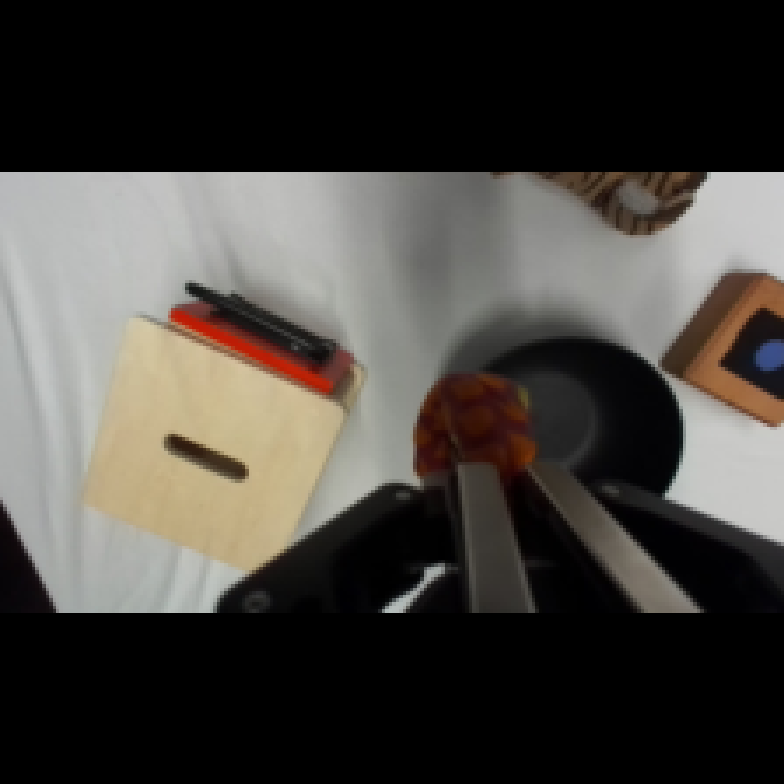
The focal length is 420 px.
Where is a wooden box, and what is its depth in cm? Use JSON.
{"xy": [201, 446], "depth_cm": 31.3}
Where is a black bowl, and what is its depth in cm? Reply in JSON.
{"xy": [600, 411], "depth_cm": 36.3}
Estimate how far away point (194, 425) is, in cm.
28.5
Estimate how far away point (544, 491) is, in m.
0.104
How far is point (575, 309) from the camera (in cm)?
34.6
